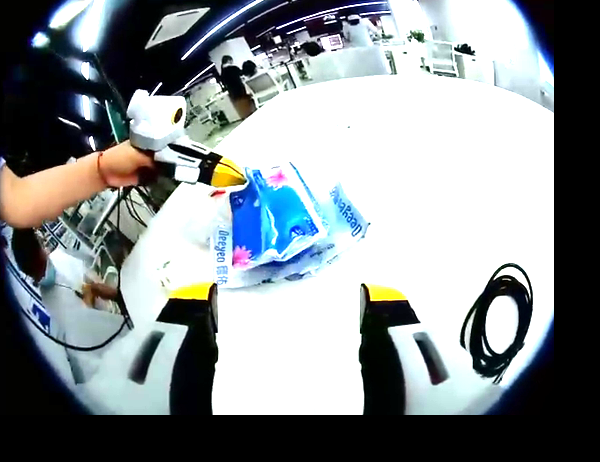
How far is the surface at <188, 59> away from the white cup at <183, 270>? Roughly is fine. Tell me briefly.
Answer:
roughly 5.98 m
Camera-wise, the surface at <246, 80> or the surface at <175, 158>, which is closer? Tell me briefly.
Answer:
Looks like the surface at <175, 158>.
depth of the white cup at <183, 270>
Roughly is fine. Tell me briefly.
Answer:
The depth is 0.21 m.
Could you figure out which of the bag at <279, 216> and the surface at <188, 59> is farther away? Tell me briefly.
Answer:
It's the surface at <188, 59>.
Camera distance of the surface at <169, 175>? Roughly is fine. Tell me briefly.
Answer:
Maybe 0.21 m.
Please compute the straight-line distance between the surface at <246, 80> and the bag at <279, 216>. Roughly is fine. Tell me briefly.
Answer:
About 2.71 m apart.
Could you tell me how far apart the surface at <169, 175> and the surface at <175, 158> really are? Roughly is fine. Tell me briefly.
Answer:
roughly 0.02 m
